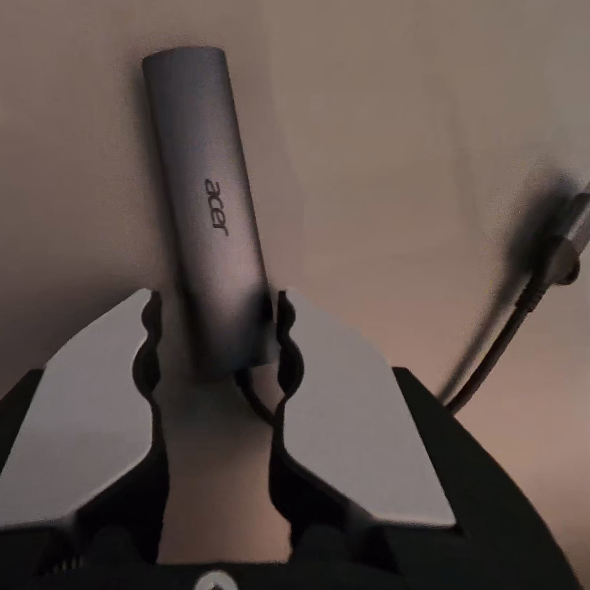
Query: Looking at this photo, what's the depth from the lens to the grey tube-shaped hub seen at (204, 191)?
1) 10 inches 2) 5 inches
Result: 2) 5 inches
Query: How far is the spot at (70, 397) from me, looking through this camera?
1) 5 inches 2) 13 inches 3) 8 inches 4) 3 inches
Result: 4) 3 inches
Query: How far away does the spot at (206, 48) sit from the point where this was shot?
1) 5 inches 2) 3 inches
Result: 1) 5 inches
